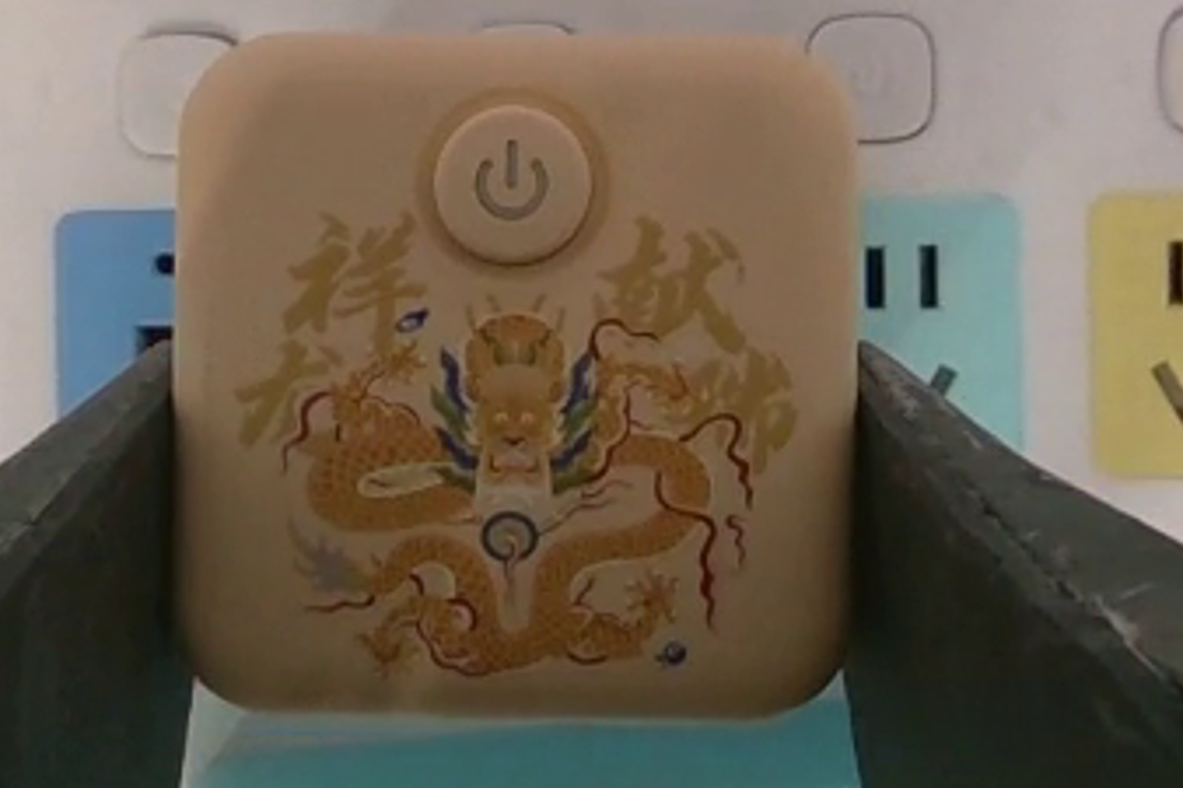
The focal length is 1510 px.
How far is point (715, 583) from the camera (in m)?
0.119
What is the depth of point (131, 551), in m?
0.112
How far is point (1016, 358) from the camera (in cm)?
17.9
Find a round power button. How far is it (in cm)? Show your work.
Location: (516, 166)
Edge pixels: (511, 106), (511, 264)
Span in pixels = 264 - 106 = 158 px
Actual span ≈ 1.3 cm
Distance = focal length * actual span / span in pixels = 1510 * 1.3 / 158 = 12.4 cm
